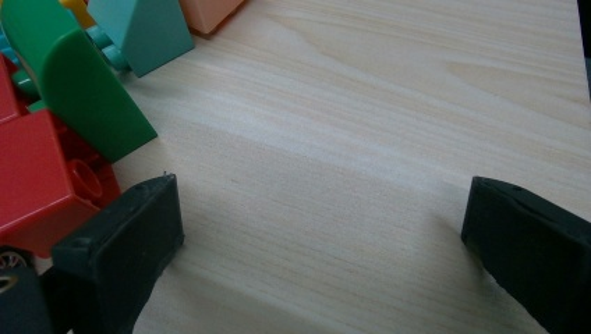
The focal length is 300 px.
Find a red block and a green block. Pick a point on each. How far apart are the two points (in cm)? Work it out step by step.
Red block: at (42, 184), depth ≈ 7.2 cm
Green block: at (77, 89), depth ≈ 8.4 cm
Difference across the image ≈ 2.6 cm
Depth difference = 8.4 − 7.2 = 1.2 cm
Straight-line distance = √(difference across the image² + depth difference²) = √(2.6² + 1.2²) = 2.9 cm
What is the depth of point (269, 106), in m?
0.123
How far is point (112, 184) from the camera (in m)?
0.104
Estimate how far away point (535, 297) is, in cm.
6.5
